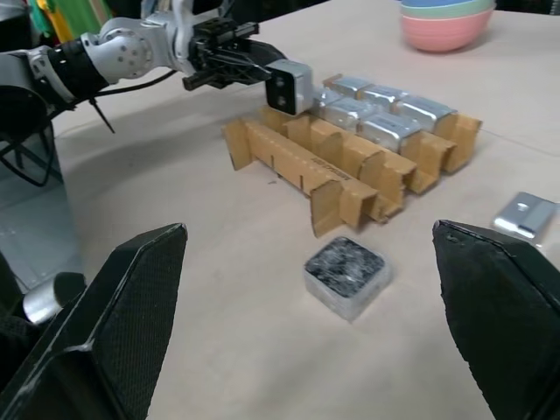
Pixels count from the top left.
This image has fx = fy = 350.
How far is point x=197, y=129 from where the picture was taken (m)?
Point x=197, y=129 sits about 0.438 metres away.
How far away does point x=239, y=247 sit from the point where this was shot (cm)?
The camera is 27.9 centimetres from point x=239, y=247.
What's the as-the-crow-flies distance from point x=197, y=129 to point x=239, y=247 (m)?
I'd say 0.217 metres.
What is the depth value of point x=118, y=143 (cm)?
Looks like 44.8 centimetres.
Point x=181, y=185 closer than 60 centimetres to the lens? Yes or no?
Yes
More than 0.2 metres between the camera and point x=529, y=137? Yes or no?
Yes
